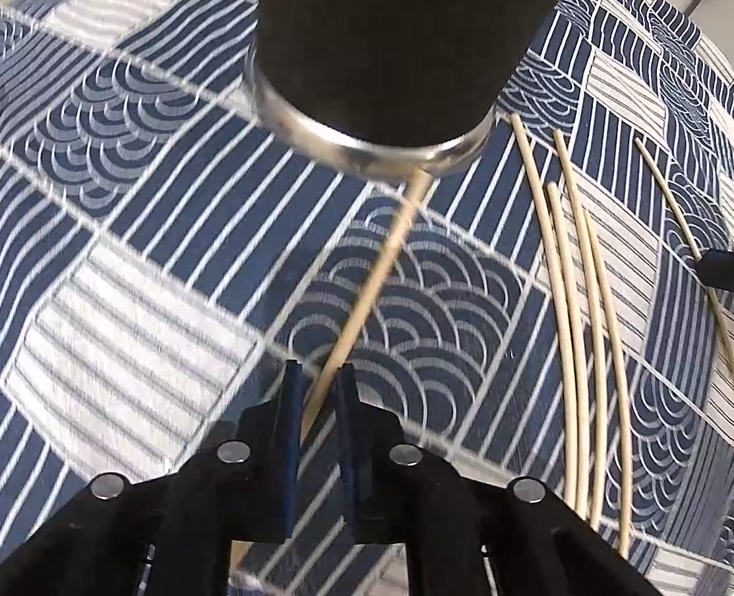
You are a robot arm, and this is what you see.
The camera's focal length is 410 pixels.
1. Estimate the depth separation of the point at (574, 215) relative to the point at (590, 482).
0.029 m
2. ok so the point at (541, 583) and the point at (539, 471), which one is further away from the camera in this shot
The point at (539, 471)
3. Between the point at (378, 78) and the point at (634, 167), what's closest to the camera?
The point at (378, 78)
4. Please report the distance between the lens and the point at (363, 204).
0.152 m
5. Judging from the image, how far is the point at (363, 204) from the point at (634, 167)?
0.178 m
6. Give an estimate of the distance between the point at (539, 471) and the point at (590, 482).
0.033 m
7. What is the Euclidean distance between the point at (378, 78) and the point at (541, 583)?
0.135 m
